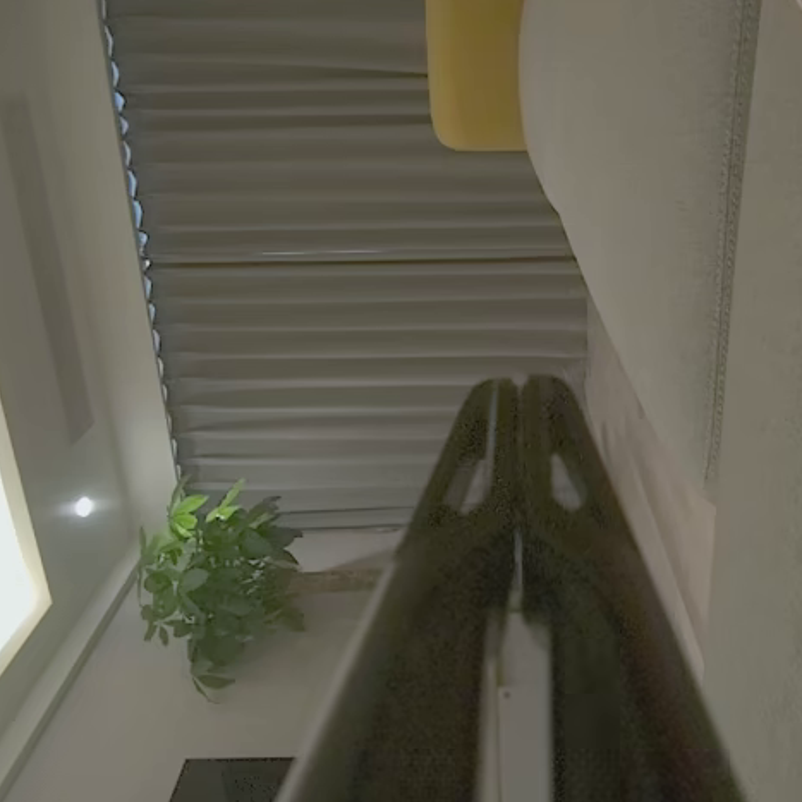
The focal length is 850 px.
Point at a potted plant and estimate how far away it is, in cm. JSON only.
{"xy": [215, 600], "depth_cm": 337.6}
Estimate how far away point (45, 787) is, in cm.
291.9
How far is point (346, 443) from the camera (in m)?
4.117
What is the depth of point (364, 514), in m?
4.292
